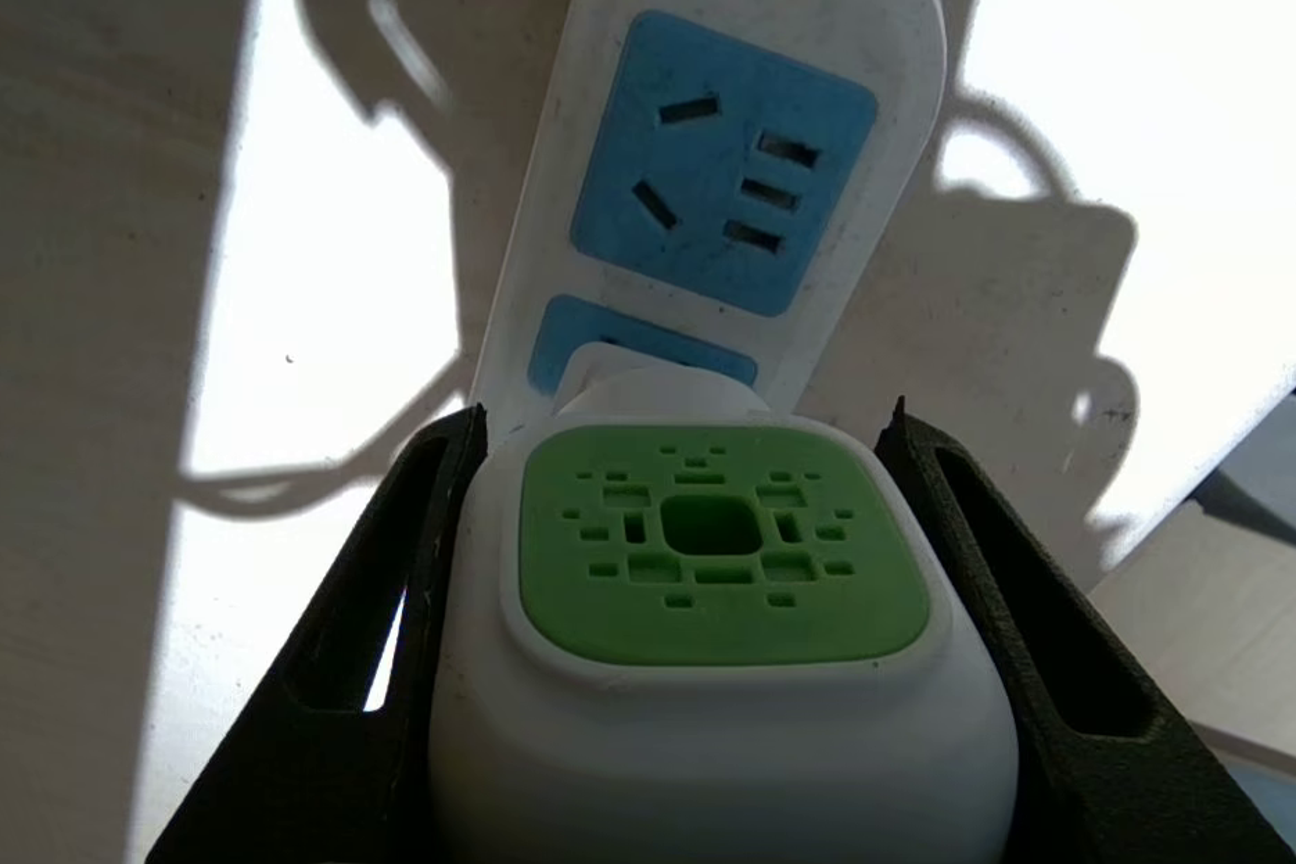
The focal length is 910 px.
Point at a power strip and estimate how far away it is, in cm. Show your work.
Location: (718, 171)
Edge pixels: (533, 158), (875, 246)
Size in the image = √((875 - 533)² + (246 - 158)²) = 353 px
Physical size ≈ 5.4 cm
Distance from the camera = focal length × physical size / size in the image = 910 × 5.4 / 353 = 13.9 cm
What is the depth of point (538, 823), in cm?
6.9
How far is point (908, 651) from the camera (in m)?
0.073
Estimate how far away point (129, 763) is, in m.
0.304
